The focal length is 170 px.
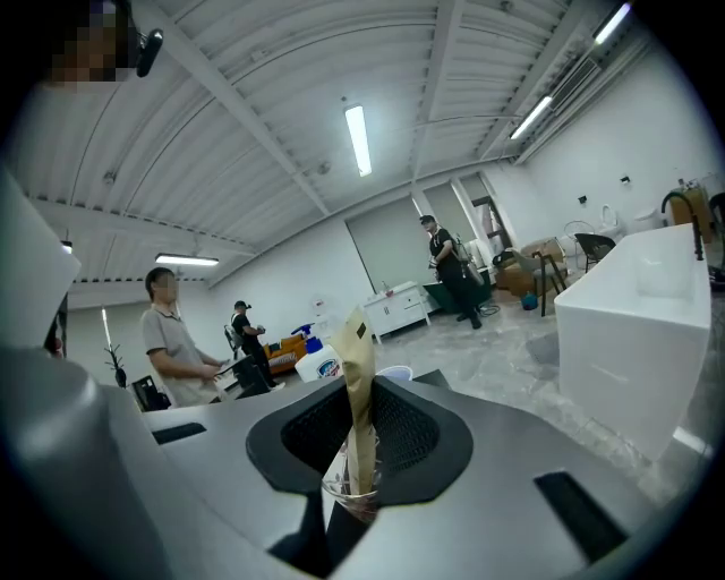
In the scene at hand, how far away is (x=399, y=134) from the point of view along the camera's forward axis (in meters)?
1.944

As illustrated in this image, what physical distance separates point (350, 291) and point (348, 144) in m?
2.567

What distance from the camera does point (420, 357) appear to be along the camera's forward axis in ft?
6.317

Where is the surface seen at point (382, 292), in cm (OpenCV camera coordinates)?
(33.7, 2.8, 315.7)

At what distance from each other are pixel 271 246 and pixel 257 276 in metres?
0.829

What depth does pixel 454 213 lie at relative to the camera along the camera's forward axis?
3.264 metres

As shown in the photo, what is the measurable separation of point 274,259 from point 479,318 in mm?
4049

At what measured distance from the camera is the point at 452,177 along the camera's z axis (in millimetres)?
3108

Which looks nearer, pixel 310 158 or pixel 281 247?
pixel 310 158

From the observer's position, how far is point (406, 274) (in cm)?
347.8

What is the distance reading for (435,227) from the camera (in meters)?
2.302

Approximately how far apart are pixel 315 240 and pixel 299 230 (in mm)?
394

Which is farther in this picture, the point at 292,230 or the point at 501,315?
the point at 292,230

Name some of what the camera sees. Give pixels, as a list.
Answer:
- tan paper toothbrush packet [358,374]

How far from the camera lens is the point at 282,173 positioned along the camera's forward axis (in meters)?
1.924

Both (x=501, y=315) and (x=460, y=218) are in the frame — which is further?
(x=460, y=218)

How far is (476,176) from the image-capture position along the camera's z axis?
10.320ft

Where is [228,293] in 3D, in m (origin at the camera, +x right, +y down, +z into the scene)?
(-3.422, 0.066, 3.657)
